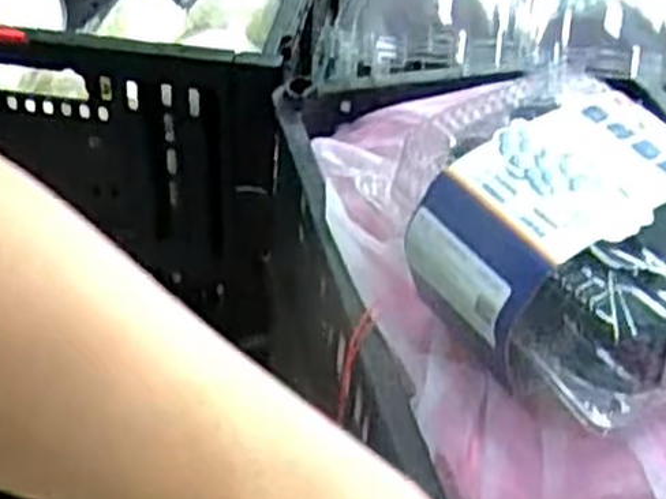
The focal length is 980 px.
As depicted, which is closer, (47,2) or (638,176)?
(638,176)

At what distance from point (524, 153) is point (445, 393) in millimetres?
116

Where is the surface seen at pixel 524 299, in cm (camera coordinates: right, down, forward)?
(7.8, 2.0, 40.7)

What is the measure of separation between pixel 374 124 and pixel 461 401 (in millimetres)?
226

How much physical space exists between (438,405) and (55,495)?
240 mm

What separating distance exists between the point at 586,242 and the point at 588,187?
30 mm

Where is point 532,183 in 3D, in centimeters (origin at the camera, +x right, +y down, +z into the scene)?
(8.5, -2.9, 42.5)

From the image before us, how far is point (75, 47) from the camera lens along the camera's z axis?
688 mm

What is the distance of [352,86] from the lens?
0.627 m

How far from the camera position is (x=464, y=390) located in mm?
460

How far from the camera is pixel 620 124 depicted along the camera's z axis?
45.4 centimetres

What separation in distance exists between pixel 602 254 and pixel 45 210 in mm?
237

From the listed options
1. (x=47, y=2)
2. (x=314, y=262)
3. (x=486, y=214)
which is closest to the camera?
(x=486, y=214)

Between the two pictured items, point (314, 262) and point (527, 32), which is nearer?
point (527, 32)

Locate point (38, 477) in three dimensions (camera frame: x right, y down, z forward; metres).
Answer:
(-0.074, 0.058, 0.244)

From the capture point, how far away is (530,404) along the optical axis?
452 mm

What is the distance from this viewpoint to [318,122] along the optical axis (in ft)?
2.116

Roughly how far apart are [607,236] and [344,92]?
10.46 inches

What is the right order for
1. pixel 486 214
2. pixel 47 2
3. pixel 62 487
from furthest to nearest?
pixel 47 2
pixel 486 214
pixel 62 487

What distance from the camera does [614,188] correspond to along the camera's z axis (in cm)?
42.2

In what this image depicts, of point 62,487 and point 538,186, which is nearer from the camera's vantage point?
point 62,487

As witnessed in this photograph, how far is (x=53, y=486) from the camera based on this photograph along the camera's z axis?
24.5 centimetres

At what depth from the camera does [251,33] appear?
79.0 cm
